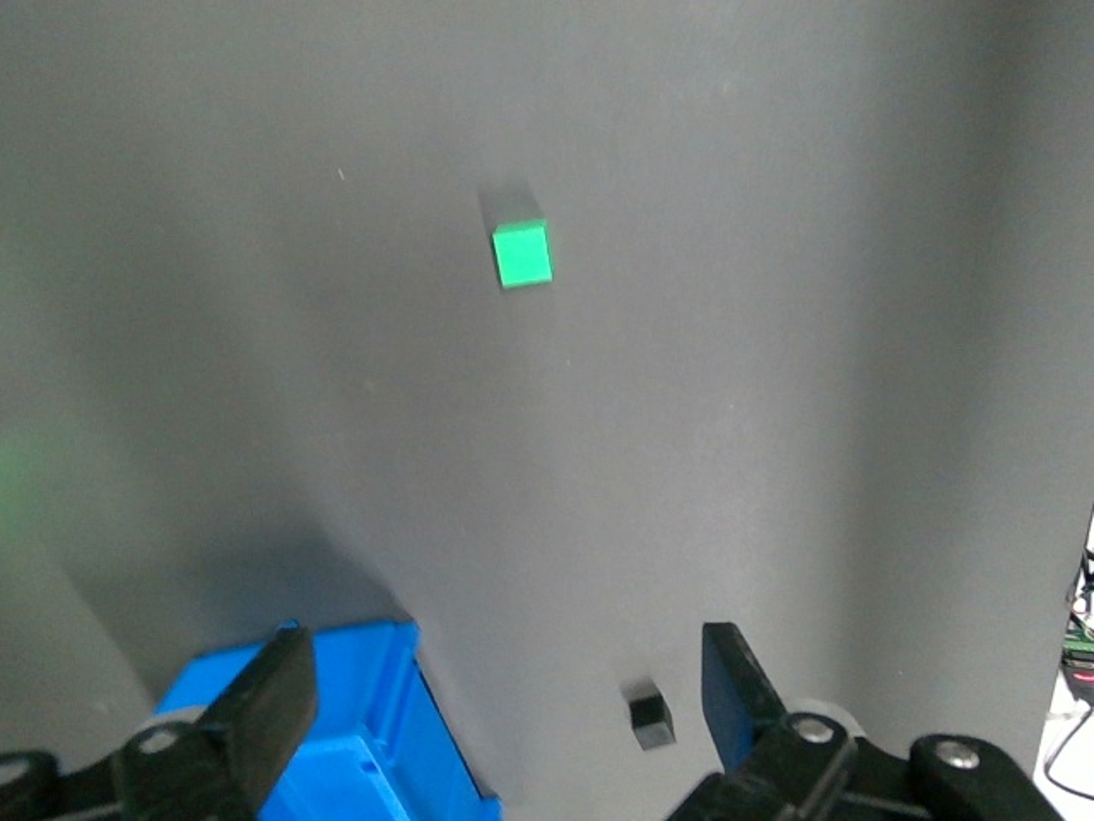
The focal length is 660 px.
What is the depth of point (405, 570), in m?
0.611
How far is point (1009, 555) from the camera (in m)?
0.581
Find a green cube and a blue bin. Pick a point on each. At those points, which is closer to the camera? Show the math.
Green cube: pixel (522, 248), depth ≈ 44.5 cm
Blue bin: pixel (378, 756), depth ≈ 50.3 cm
Depths: 44.5 < 50.3
Closer to the camera: green cube
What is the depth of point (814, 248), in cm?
46.8
